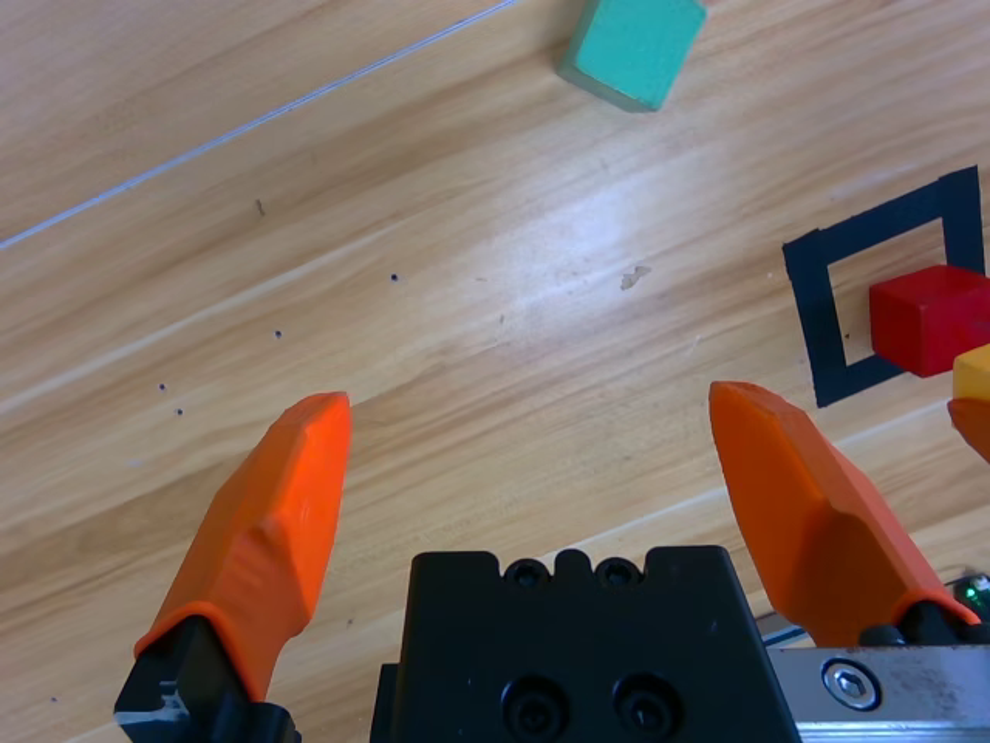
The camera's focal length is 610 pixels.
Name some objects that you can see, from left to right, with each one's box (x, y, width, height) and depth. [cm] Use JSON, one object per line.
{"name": "green block", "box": [560, 0, 147, 111], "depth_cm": 23.6}
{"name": "red cube", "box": [869, 266, 121, 112], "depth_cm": 28.9}
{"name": "yellow block", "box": [953, 345, 37, 56], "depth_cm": 26.7}

